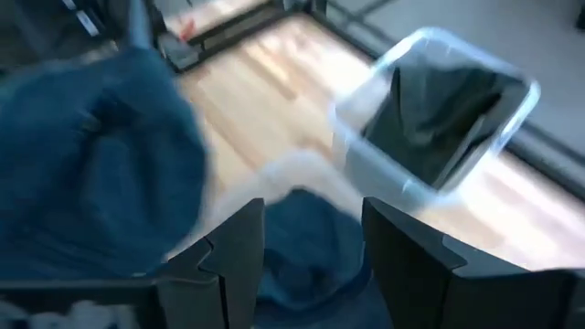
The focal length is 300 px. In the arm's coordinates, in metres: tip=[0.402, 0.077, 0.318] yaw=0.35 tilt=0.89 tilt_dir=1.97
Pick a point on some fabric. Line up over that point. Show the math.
Fabric: at (303, 297)
Spot straight below the gripper: (315, 302)
Offset right in the picture ≈ -0.014 m
Offset up in the picture ≈ 0.006 m
Picture right, in the arm's axes = (cos(yaw), sin(yaw)) = (cos(0.35), sin(0.35)) = (0.939, 0.343)
Picture up, in the arm's axes = (-sin(yaw), cos(yaw)) = (-0.343, 0.939)
Move = offset right * picture right + offset up * picture up = -0.014 * (0.939, 0.343) + 0.006 * (-0.343, 0.939) = (-0.015, 0.001) m
Goal = tip + move = (0.402, 0.077) + (-0.015, 0.001) = (0.387, 0.078) m
Distance to move = sqrt((-0.015)^2 + 0.001^2) = 0.015 m
Lined up before moving (within 0.02 m)? 0.015 < 0.02, so yes
